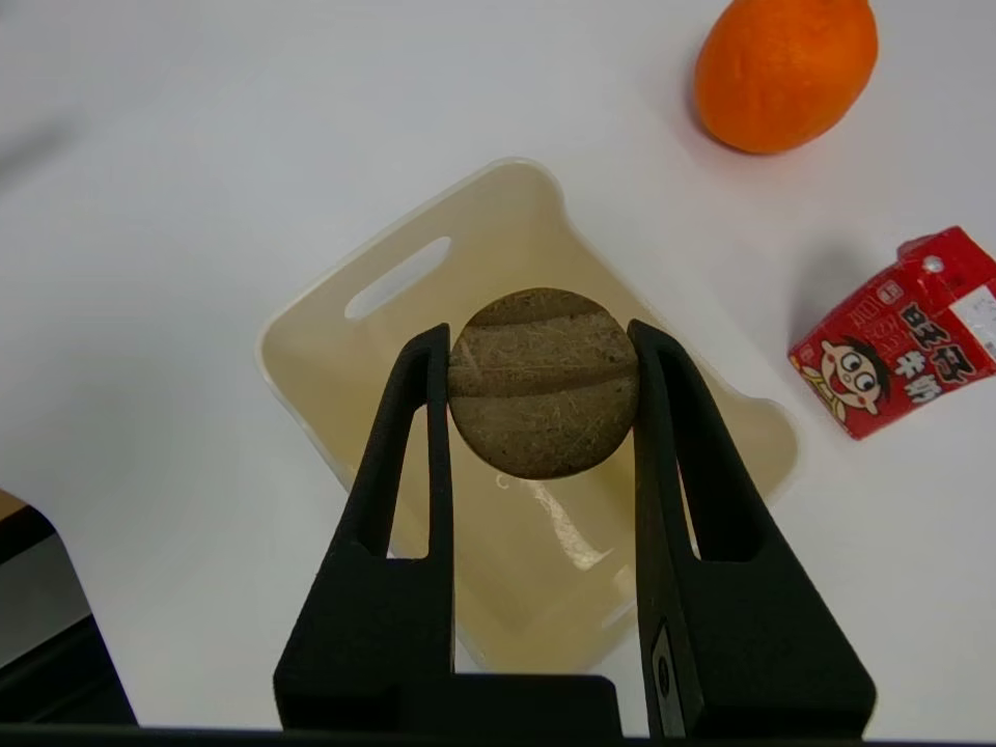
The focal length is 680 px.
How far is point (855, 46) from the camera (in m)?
0.28
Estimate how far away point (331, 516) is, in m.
0.28
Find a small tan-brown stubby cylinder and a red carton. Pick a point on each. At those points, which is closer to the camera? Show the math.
Small tan-brown stubby cylinder: pixel (544, 385), depth ≈ 10.8 cm
Red carton: pixel (925, 332), depth ≈ 22.7 cm
Compare the depths: 10.8 < 22.7
Closer to the camera: small tan-brown stubby cylinder
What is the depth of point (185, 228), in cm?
32.8
